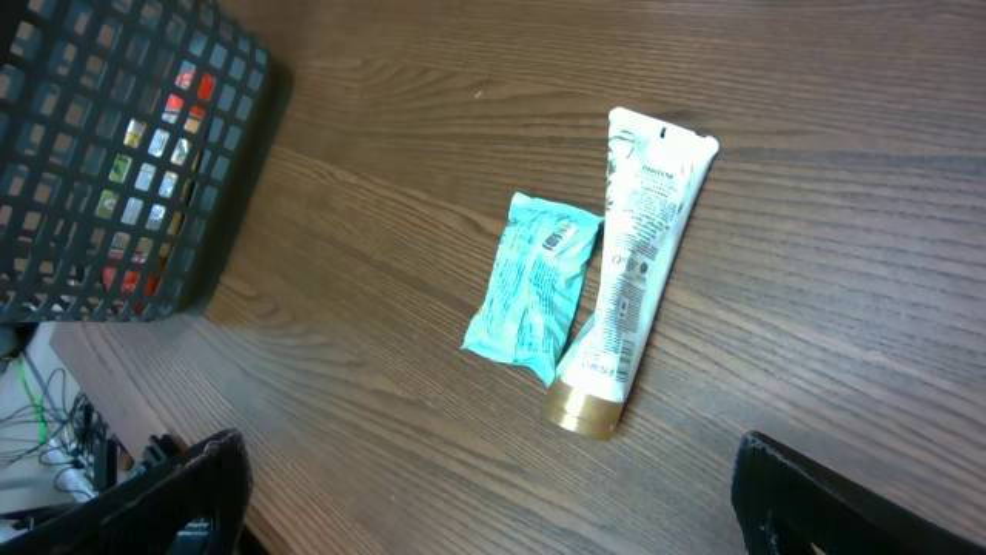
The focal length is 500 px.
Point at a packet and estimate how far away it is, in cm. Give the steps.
Location: (535, 289)
Opposite edges: (507, 363), (561, 204)
Size in the image = √((561 - 507)² + (363 - 204)²) = 168 px
True size ≈ 12.2 cm
Distance from the camera = focal length · true size / size in the image = 500 · 12.2 / 168 = 36.3 cm
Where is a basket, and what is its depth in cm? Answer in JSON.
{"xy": [108, 154], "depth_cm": 45.1}
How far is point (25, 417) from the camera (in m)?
2.079
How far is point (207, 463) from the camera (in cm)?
8.1
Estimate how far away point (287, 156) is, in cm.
58.2
